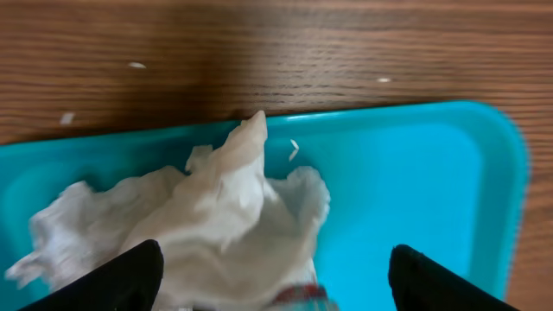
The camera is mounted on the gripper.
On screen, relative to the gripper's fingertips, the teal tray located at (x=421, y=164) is higher.
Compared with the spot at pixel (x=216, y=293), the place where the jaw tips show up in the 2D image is higher.
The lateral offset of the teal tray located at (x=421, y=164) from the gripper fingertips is 83mm right.
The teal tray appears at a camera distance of 161mm.
